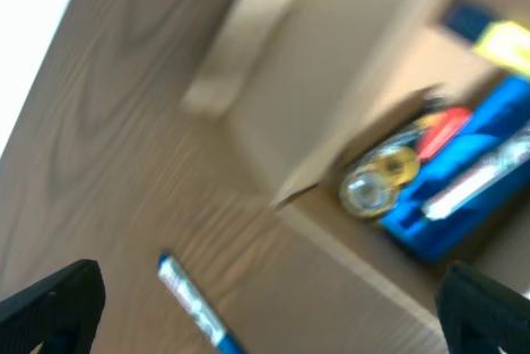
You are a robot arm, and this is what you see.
**Question:** Moving left or right — which one takes the gripper away from the blue marker at (172, 275)?
A: right
B: left
**Answer:** A

**Question:** Which side of the image would the box at (338, 78) move toward on its way to the blue marker at (172, 275), the left or the right?
A: right
B: left
**Answer:** B

**Question:** Say the robot moves its gripper 27 cm forward in the direction it's pointing. Would the fingertips end up short of where they'd be level with the box at (338, 78)?
A: No
B: Yes
**Answer:** A

**Question:** In camera depth, does carrying the box at (338, 78) to the blue marker at (172, 275) take it farther from the lens or closer to the lens?
A: closer
B: farther
**Answer:** B

**Question:** In this photo, which way must the blue marker at (172, 275) travel vertically to reach the box at (338, 78): up or down?
A: down
B: up
**Answer:** B

